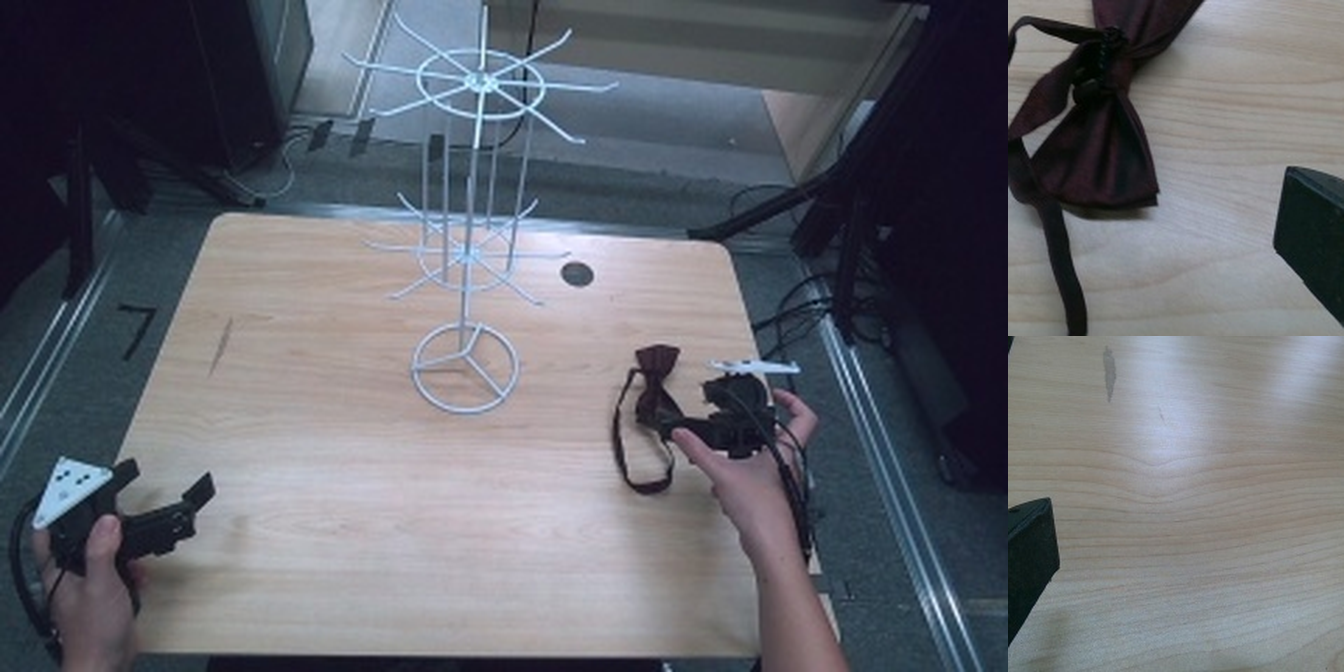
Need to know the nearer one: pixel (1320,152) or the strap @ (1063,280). The strap @ (1063,280).
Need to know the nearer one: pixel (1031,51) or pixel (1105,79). Pixel (1105,79).
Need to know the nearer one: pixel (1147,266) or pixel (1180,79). Pixel (1147,266).
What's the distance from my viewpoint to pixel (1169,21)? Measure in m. About 0.178 m.
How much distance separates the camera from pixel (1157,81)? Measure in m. About 0.185 m.
